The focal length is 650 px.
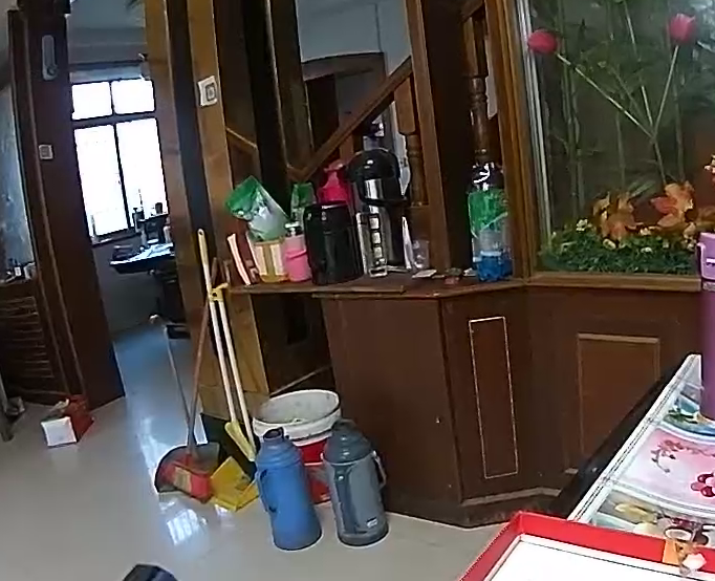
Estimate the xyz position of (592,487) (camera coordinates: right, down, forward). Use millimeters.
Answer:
(215, 178, 542)

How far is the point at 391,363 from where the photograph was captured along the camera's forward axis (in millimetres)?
1787

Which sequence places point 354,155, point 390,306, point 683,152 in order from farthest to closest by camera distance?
1. point 354,155
2. point 390,306
3. point 683,152

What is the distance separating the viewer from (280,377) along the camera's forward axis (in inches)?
90.82

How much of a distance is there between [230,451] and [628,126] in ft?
5.76

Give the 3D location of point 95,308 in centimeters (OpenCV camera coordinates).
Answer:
(-151.9, 6.4, 352.5)

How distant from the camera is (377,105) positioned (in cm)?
208.0

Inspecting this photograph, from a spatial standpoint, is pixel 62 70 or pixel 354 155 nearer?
pixel 354 155

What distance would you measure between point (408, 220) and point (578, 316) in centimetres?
61.0

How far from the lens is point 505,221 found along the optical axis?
5.391 ft

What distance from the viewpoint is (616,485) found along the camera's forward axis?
0.54 metres

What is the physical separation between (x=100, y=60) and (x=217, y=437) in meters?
4.13

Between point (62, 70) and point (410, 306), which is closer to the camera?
point (410, 306)

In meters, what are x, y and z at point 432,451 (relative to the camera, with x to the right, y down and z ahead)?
(0.209, 0.454, 1.776)

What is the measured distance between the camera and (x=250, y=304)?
219.7 centimetres

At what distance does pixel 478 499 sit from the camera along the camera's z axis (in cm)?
176.2

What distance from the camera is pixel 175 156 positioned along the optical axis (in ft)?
7.48

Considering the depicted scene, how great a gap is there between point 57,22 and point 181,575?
309.7cm

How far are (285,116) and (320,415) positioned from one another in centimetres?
107.5

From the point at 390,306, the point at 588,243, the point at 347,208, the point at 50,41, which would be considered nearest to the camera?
the point at 588,243

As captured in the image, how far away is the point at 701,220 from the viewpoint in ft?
4.54

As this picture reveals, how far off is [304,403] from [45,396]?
241.6 cm

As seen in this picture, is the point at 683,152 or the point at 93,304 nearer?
the point at 683,152
